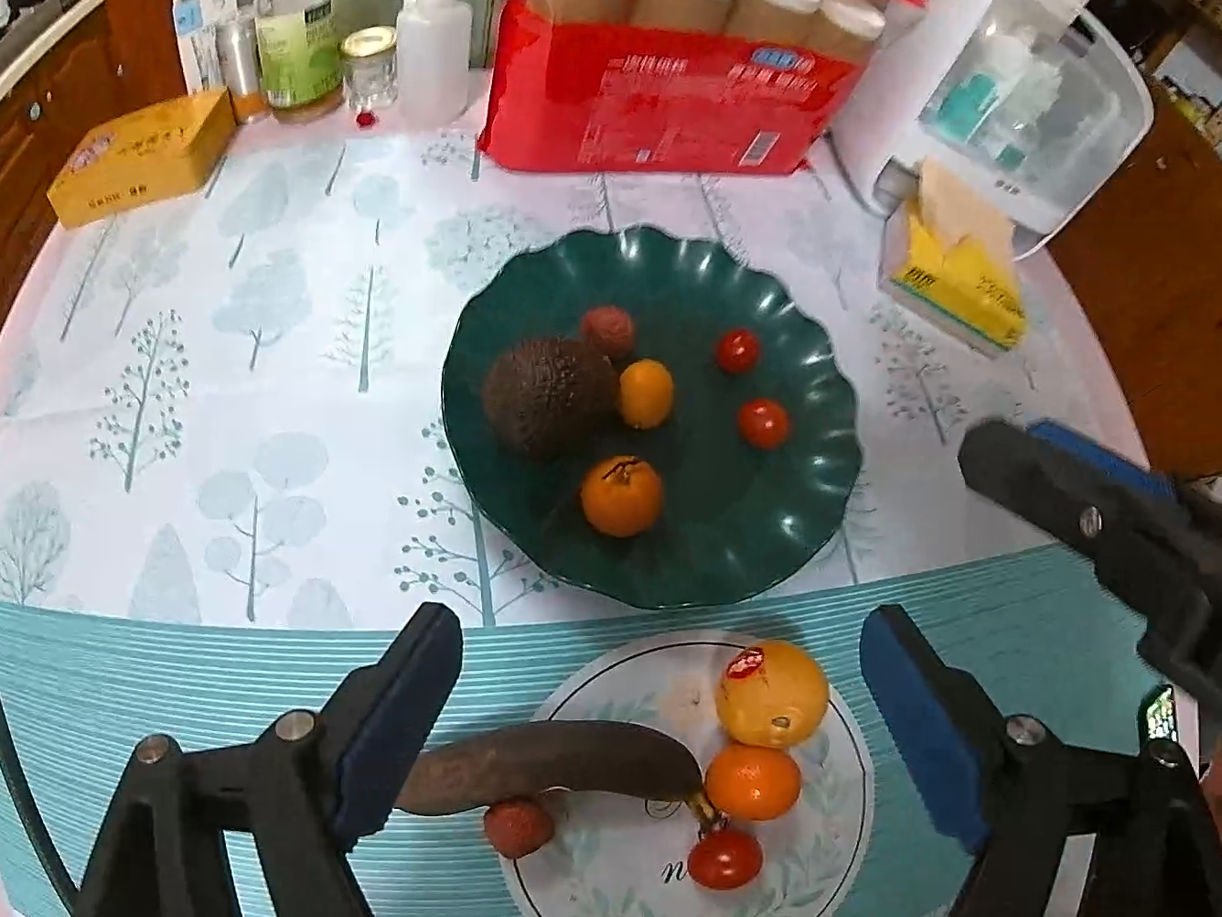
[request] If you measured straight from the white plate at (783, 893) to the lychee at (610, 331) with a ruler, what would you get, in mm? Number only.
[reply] 324
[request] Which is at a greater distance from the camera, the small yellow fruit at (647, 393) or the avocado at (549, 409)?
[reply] small yellow fruit
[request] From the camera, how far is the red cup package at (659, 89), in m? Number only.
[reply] 0.322
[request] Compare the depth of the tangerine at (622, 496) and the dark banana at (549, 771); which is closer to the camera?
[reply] dark banana
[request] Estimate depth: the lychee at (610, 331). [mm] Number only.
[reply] 303
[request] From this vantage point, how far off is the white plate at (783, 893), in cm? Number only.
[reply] 23.0
